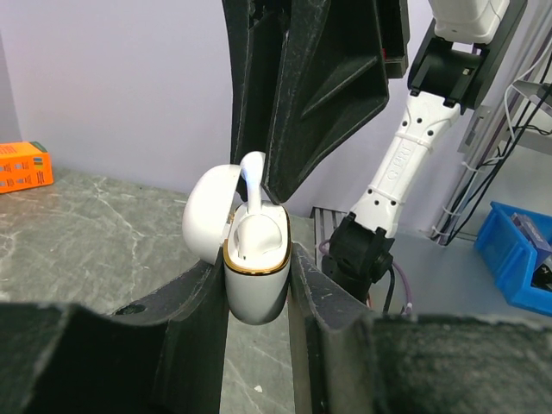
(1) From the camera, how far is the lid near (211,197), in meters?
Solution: around 0.115 m
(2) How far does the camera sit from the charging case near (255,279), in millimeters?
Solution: around 104 mm
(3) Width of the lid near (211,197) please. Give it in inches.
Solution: around 0.6 in
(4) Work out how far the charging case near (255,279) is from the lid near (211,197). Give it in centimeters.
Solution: around 3.2 cm
